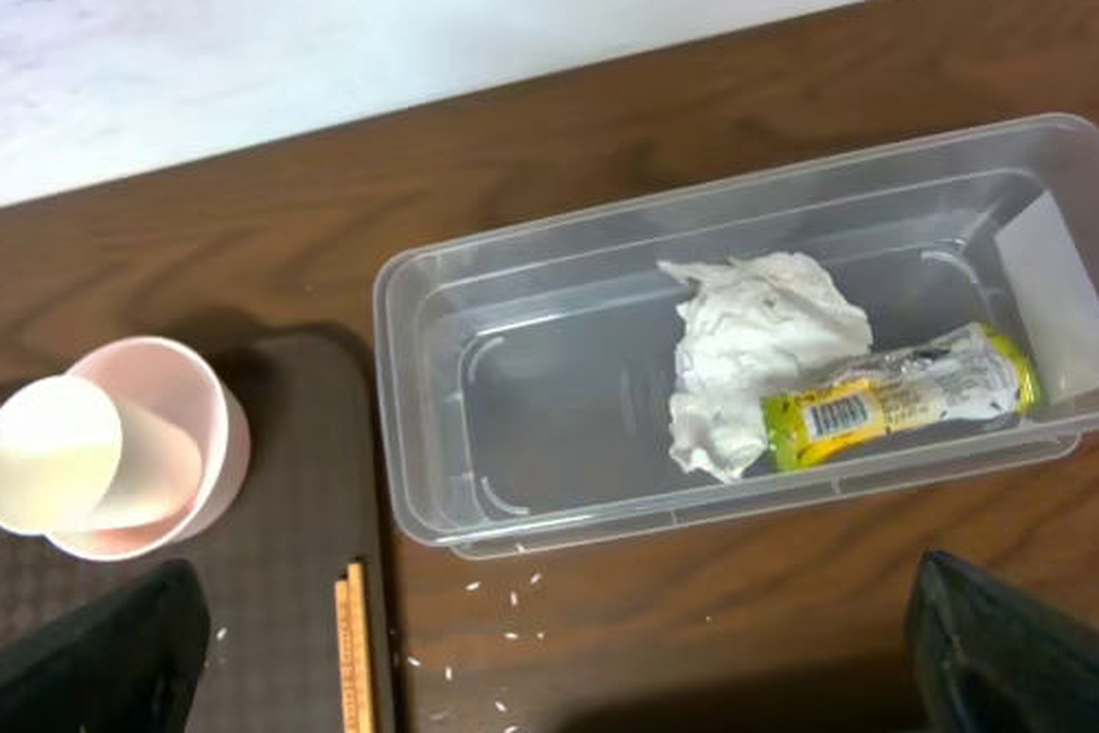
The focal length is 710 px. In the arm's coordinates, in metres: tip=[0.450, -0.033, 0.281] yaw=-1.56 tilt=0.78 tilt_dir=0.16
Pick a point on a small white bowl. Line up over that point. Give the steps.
Small white bowl: pixel (145, 369)
Going straight down, the gripper lands at: (629, 611)
Gap right in the image ~ -0.265 m
Gap up in the image ~ 0.127 m
Image right, in the arm's axes = (cos(yaw), sin(yaw)) = (cos(-1.56), sin(-1.56)) = (0.011, -1.000)
Image up, in the arm's axes = (-sin(yaw), cos(yaw)) = (1.000, 0.011)
Move = gap right * image right + gap up * image up = -0.265 * (0.011, -1.000) + 0.127 * (1.000, 0.011) = (0.124, 0.266) m
New position = tip + move = (0.450, -0.033) + (0.124, 0.266) = (0.574, 0.233) m
Length of the move = sqrt(0.124**2 + 0.266**2) = 0.293 m
Lined up to begin with (within 0.02 m)? 0.293 >= 0.02, so no
